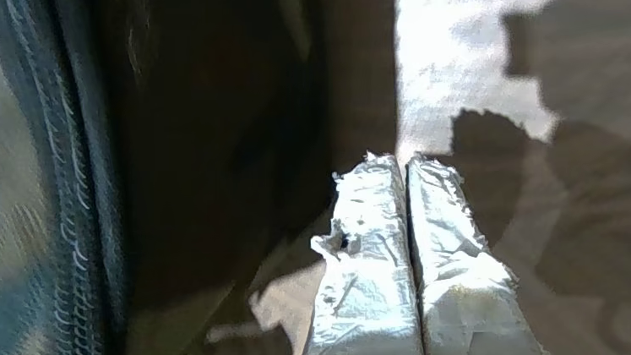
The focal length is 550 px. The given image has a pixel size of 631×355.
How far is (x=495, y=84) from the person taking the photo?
22.8 centimetres

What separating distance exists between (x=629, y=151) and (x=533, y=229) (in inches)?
2.00

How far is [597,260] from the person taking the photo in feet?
0.75

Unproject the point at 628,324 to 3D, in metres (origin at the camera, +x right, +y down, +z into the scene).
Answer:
(0.140, 0.065, 0.230)

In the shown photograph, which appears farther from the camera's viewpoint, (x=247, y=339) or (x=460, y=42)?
(x=247, y=339)

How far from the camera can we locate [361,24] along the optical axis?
9.39 inches

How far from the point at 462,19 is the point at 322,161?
0.09 meters

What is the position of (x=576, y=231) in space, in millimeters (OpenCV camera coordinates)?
(114, 23, 230)

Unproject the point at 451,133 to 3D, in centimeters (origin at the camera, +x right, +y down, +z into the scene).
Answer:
(6.0, -1.9, 23.7)

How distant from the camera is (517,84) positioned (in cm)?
22.6

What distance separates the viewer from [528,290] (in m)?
0.24

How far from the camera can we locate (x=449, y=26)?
229 mm

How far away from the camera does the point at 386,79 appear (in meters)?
0.24

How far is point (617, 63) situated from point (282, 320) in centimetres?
19.3

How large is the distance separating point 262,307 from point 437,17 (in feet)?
0.53

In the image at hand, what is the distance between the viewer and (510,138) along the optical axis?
0.757 ft

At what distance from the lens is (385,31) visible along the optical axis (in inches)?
9.30

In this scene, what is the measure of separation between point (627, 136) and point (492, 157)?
55mm

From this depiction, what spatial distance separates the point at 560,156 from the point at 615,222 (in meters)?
0.04

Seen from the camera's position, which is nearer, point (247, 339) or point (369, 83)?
point (369, 83)
